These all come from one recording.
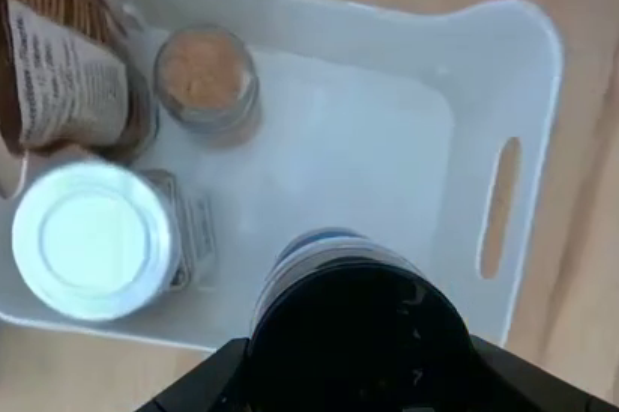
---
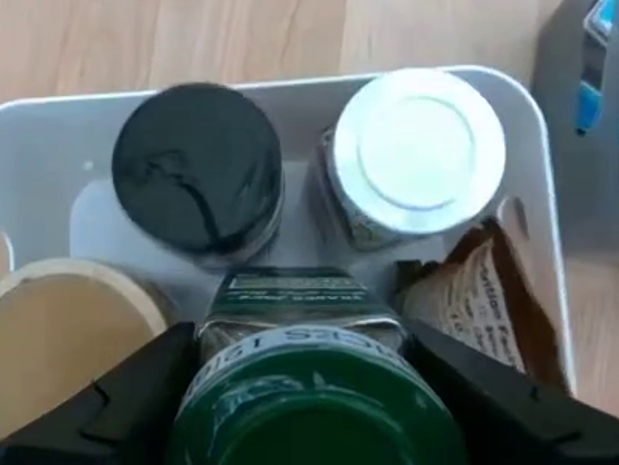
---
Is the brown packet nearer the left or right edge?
right
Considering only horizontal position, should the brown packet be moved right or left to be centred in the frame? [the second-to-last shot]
right
